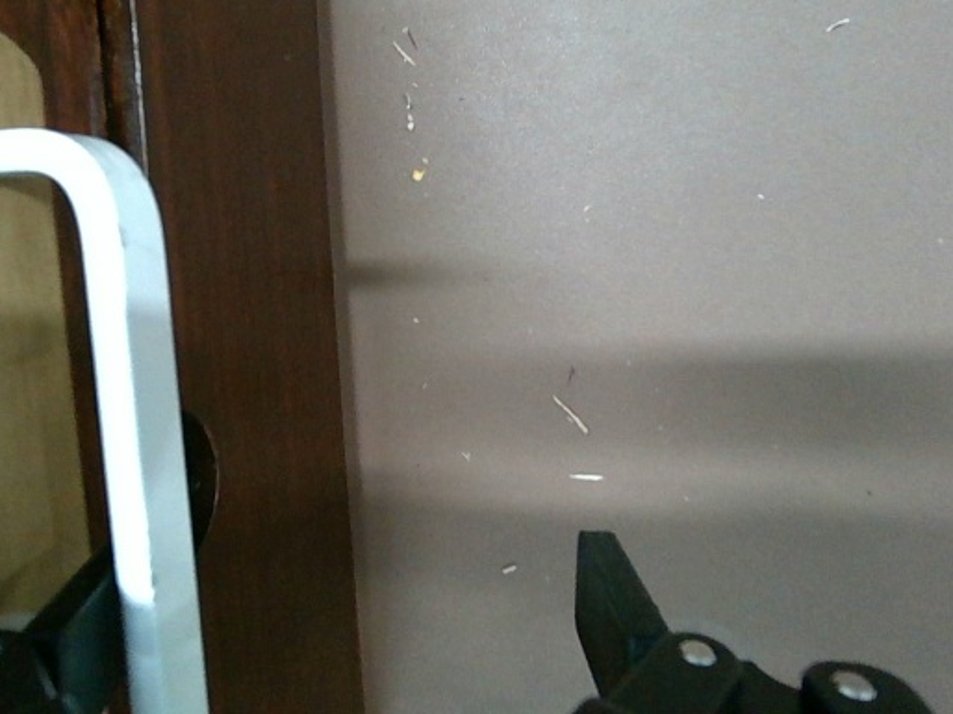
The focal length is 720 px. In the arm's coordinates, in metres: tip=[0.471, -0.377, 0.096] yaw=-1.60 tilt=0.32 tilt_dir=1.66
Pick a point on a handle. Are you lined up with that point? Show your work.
Handle: pixel (121, 382)
Going straight down, the gripper lands at: (475, 410)
Offset right in the image: about -0.023 m
Offset up in the image: about 0.050 m
Image right, in the arm's axes = (cos(yaw), sin(yaw)) = (cos(-1.60), sin(-1.60)) = (-0.029, -1.000)
Image up, in the arm's axes = (-sin(yaw), cos(yaw)) = (1.000, -0.029)
Move = offset right * image right + offset up * image up = -0.023 * (-0.029, -1.000) + 0.050 * (1.000, -0.029) = (0.051, 0.022) m
Goal = tip + move = (0.471, -0.377) + (0.051, 0.022) = (0.522, -0.355) m
Length of the move = sqrt(0.051^2 + 0.022^2) = 0.056 m
Lined up (within 0.02 m)? 0.056 >= 0.02, so no
